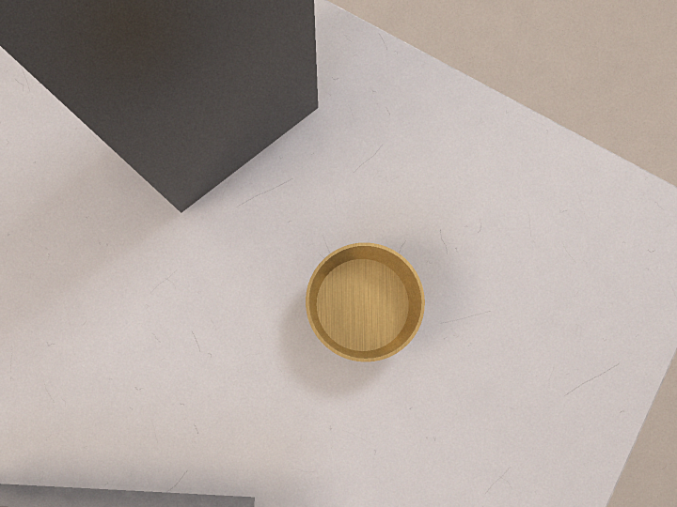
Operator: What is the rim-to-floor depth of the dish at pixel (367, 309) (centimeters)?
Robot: 2.0
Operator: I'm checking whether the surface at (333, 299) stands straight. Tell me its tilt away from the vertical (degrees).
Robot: 90
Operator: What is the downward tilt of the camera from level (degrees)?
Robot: 80
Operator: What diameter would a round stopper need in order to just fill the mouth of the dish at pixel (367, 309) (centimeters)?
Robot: 5.6
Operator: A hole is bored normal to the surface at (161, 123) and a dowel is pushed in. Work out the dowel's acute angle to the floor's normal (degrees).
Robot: 90
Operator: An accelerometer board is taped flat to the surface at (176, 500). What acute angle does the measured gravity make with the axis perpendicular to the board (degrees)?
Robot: 90
